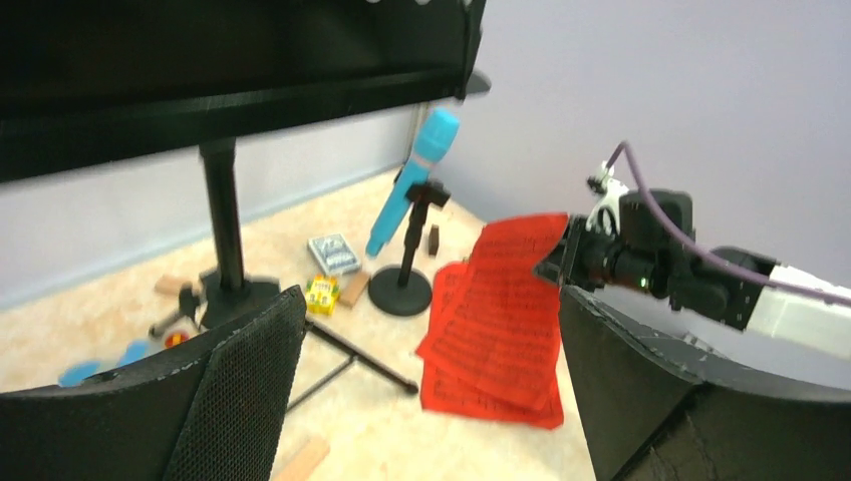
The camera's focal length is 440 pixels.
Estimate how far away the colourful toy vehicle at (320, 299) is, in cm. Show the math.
Physical span ≈ 6.3 cm
Opposite edges: (318, 313), (325, 276)
Span in the image = sqrt((325 - 318)^2 + (313 - 276)^2) = 38 px
Distance = focal length * physical span / span in the image = 440 * 6.3 / 38 = 72.9 cm
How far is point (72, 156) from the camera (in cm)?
16.7
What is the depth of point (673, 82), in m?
0.678
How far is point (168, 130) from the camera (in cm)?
19.0
